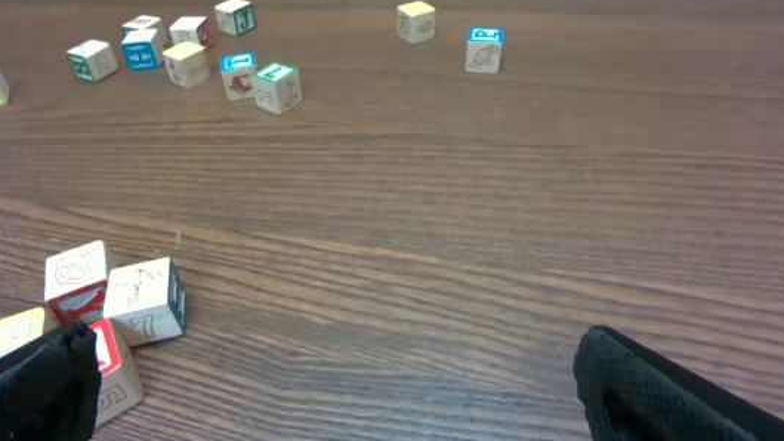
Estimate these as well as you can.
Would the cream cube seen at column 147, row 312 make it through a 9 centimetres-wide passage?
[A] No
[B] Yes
B

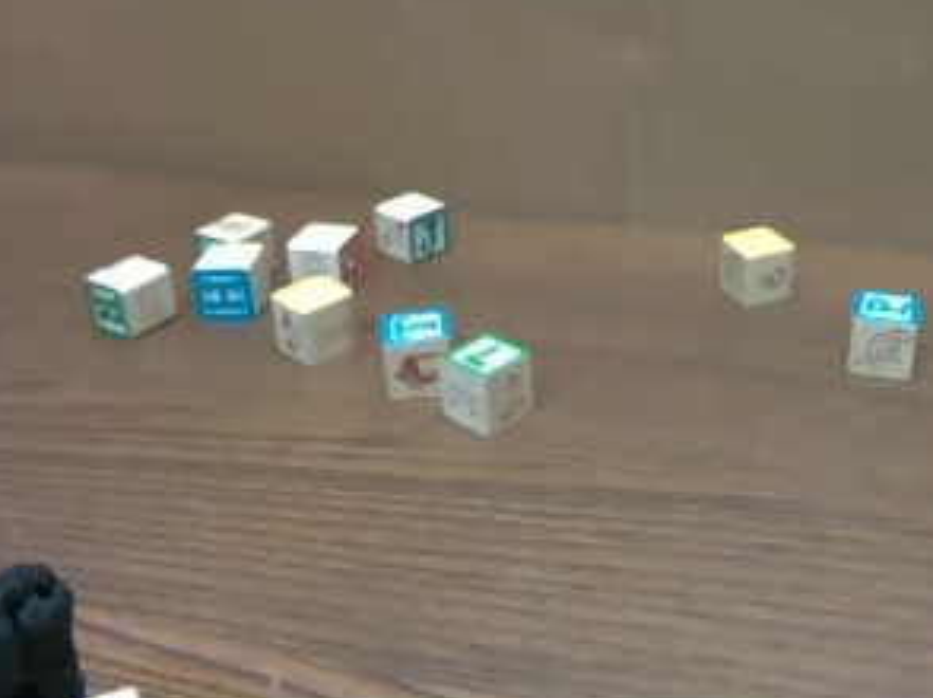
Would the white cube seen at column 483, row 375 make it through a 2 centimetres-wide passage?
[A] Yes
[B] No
B

